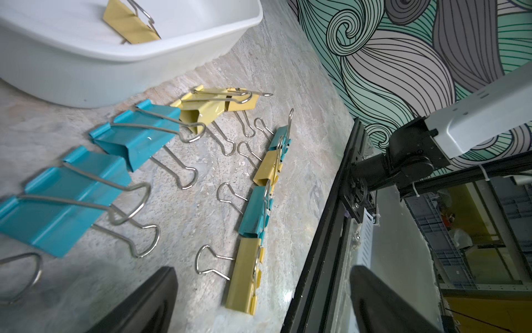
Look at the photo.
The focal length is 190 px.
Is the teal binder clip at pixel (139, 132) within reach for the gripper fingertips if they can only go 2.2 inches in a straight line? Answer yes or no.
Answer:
No
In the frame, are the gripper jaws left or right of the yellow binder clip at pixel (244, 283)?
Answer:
Right
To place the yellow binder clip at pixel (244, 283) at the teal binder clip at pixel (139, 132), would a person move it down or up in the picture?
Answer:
Up
